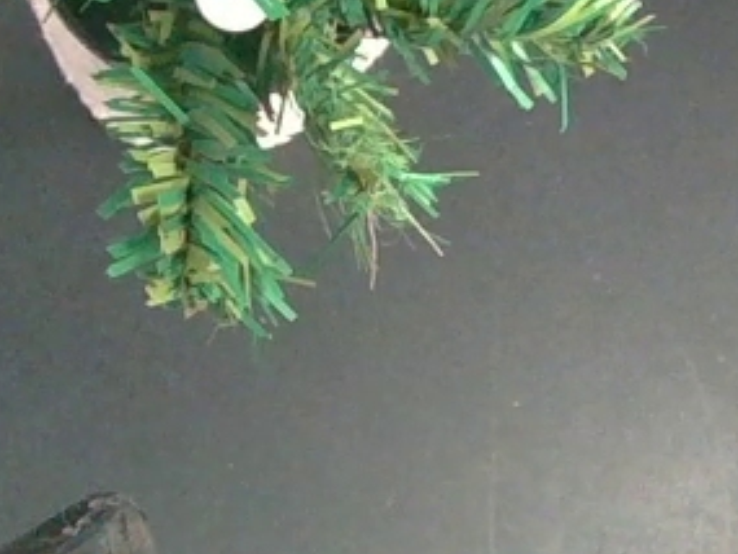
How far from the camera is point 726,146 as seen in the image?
15.49 inches

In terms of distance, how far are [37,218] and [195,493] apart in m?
0.098

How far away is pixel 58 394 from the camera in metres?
0.323

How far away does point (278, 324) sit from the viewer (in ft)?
1.115

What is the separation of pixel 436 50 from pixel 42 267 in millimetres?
153

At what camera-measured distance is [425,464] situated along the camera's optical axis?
34.0 centimetres

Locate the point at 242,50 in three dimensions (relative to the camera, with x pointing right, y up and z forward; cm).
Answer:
(-2.8, 5.1, 23.3)

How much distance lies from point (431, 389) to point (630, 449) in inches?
2.95

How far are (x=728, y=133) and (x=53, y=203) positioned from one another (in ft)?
0.827

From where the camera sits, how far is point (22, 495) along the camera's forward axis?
314 millimetres

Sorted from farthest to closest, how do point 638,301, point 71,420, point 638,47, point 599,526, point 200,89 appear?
point 638,47
point 638,301
point 599,526
point 71,420
point 200,89

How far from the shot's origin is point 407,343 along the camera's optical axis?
1.142 feet

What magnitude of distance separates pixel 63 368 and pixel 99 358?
0.41 inches

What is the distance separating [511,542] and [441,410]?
49 mm

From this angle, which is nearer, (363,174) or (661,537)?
(363,174)

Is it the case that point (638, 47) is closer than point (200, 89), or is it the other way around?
point (200, 89)

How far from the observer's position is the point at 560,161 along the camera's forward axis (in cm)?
37.6

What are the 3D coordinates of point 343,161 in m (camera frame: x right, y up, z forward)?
(-0.004, 0.022, 0.197)

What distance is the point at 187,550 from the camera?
0.320m

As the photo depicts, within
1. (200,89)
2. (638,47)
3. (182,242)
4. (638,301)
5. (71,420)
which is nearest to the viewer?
(182,242)

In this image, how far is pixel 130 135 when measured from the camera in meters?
0.202

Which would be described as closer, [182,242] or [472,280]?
[182,242]

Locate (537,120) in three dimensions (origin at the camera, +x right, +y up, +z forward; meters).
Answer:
(0.064, 0.059, 0.378)
